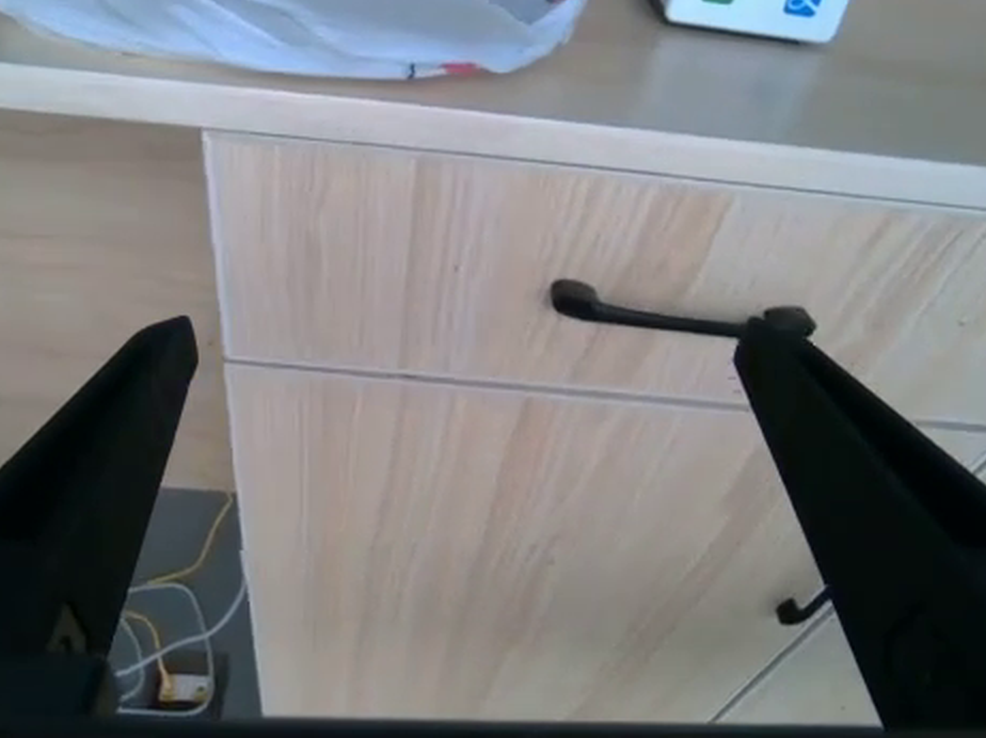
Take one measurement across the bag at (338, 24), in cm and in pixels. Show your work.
Actual size ~ 23.2 cm
Edge pixels: (24, 24), (573, 24)
Size in pixels = 573 - 24 = 549 px
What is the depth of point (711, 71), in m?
0.333
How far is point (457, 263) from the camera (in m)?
0.309
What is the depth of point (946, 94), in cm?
34.2
